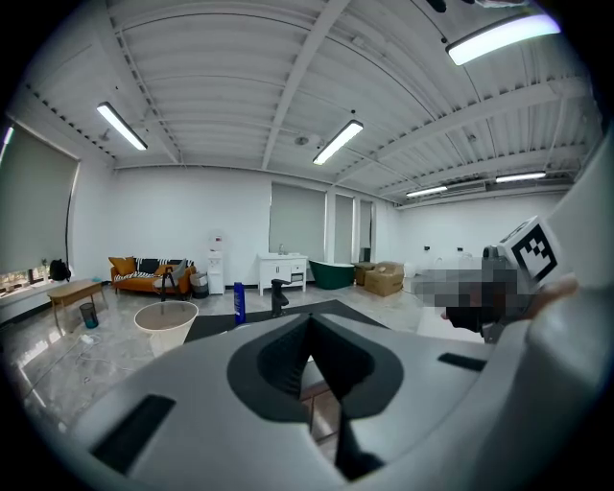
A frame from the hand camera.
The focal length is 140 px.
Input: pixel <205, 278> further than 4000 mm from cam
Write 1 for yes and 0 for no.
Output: 0
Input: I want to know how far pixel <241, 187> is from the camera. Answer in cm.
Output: 283.5 cm
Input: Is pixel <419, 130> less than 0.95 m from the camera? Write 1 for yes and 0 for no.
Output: 0
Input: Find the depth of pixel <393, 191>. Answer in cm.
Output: 368.2 cm
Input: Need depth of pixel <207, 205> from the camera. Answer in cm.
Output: 256.2 cm
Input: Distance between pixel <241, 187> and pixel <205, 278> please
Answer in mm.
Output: 1978 mm
